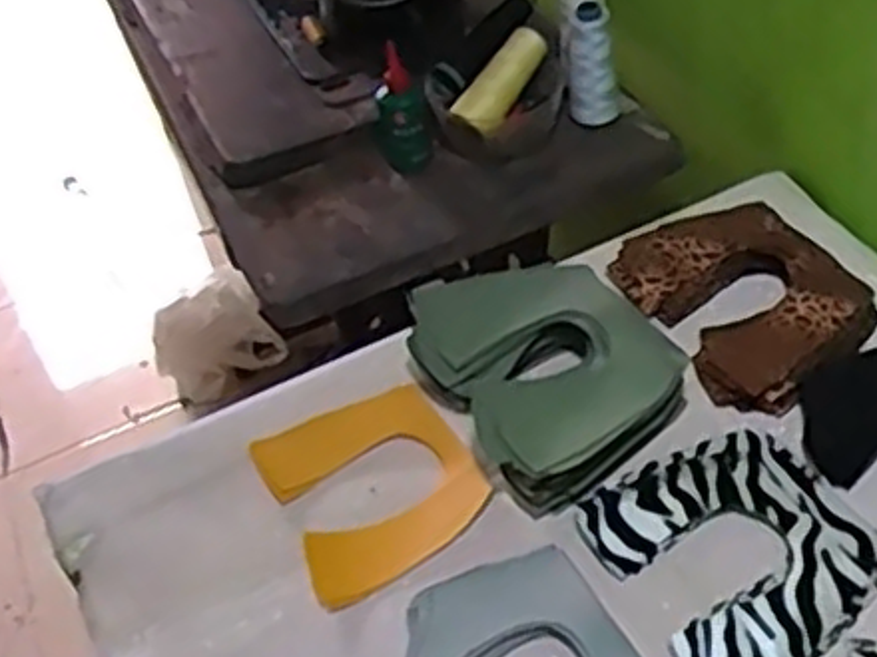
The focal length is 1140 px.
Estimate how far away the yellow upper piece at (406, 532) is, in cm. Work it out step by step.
Opposite edges: (305, 564), (487, 478)
True size ≈ 13.3 cm
Size in the image = √((487 − 305)² + (564 − 478)²) = 201 px
Distance = focal length × true size ÷ size in the image = 1140 × 13.3 ÷ 201 = 75.4 cm
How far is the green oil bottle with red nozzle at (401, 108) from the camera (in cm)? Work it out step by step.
Opposite edges: (390, 41), (412, 175)
True size ≈ 12.0 cm
Size in the image = √((412 − 390)² + (175 − 41)²) = 136 px
Distance = focal length × true size ÷ size in the image = 1140 × 12.0 ÷ 136 = 100.6 cm
